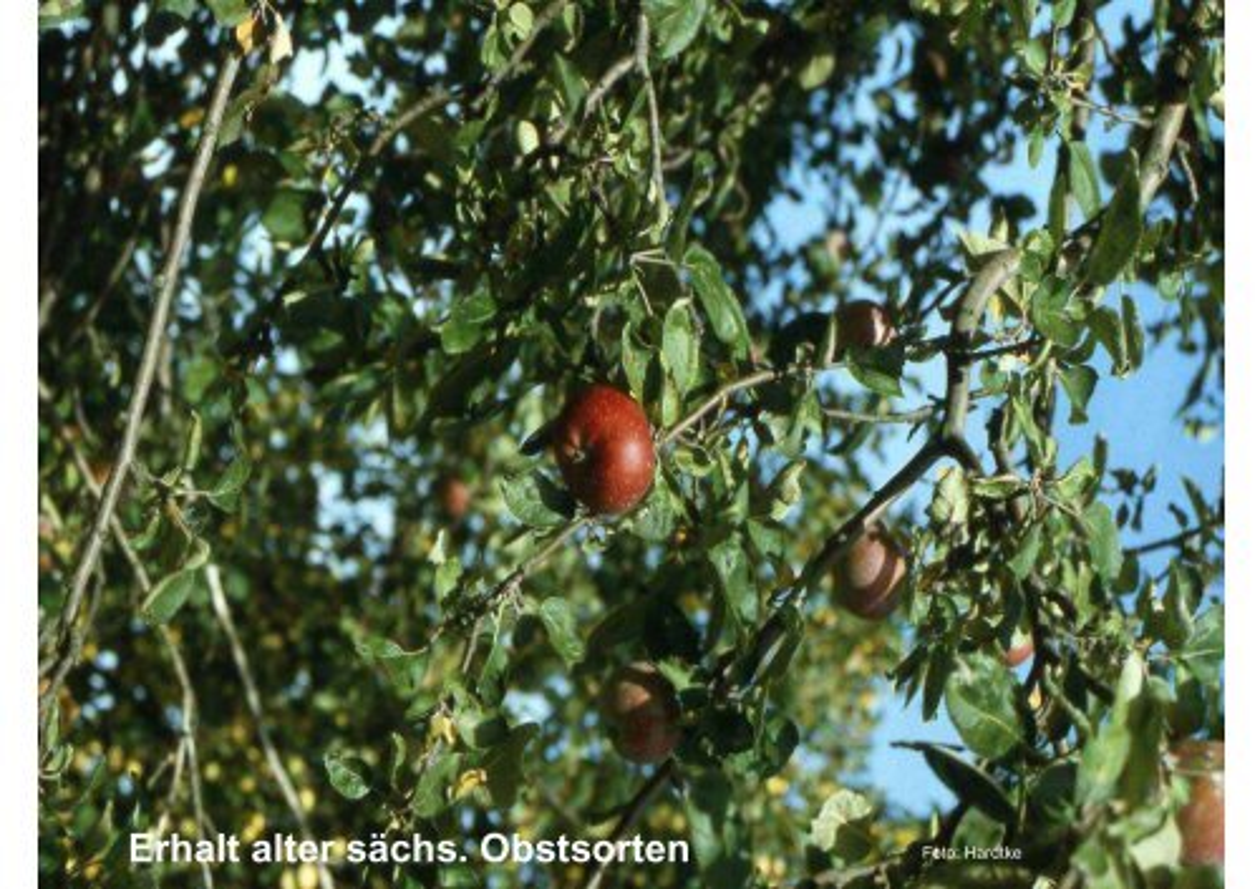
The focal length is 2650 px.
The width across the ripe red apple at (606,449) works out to 0.07 meters.
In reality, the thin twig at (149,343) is 0.01 meters wide.
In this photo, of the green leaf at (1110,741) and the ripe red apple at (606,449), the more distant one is the ripe red apple.
